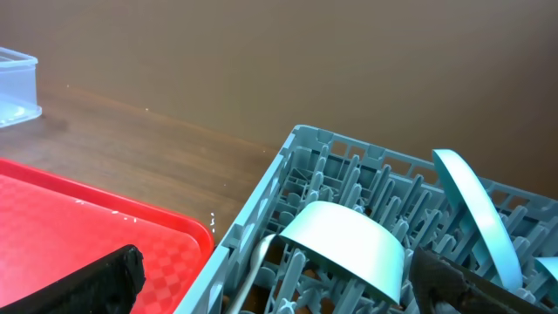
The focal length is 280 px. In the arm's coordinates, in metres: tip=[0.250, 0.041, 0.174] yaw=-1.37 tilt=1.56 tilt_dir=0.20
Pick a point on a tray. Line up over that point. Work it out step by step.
Tray: pixel (68, 221)
Where the gripper would land: below the picture
Offset right in the picture: about -0.202 m
Offset up in the picture: about 0.183 m
Picture right, in the arm's axes = (cos(yaw), sin(yaw)) = (cos(-1.37), sin(-1.37)) = (0.199, -0.980)
Picture up, in the arm's axes = (-sin(yaw), cos(yaw)) = (0.980, 0.199)
Move = offset right * picture right + offset up * picture up = -0.202 * (0.199, -0.980) + 0.183 * (0.980, 0.199) = (0.139, 0.234) m
Target = tip + move = (0.250, 0.041) + (0.139, 0.234) = (0.389, 0.275) m
Length of the move = sqrt(0.139^2 + 0.234^2) = 0.272 m
Lined up to begin with (within 0.02 m)? 0.272 >= 0.02, so no
